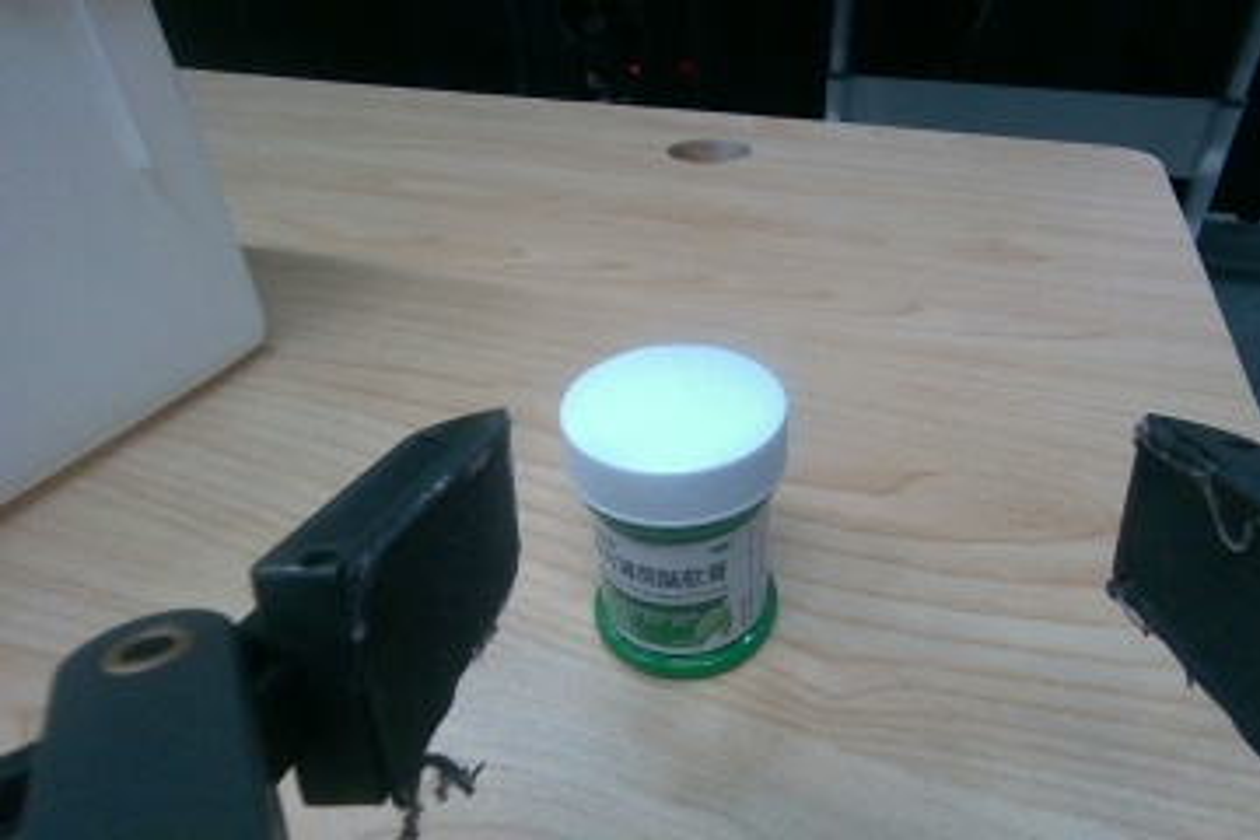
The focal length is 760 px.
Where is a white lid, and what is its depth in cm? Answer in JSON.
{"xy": [677, 411], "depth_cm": 13.2}
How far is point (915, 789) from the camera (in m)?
0.133
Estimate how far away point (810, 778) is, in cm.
13.5
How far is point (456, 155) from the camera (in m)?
0.436
